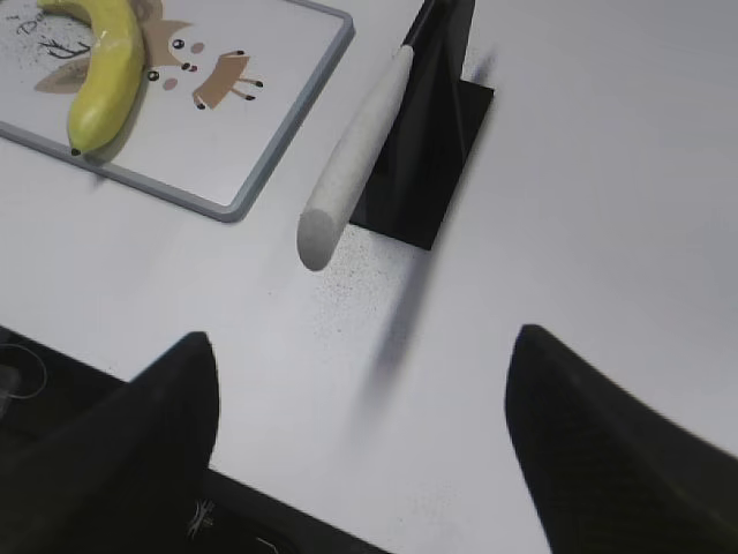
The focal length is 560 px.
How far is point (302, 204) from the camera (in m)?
0.416
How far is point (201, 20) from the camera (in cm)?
48.5
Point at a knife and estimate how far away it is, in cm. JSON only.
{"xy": [359, 156], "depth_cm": 26.1}
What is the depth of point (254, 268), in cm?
39.3
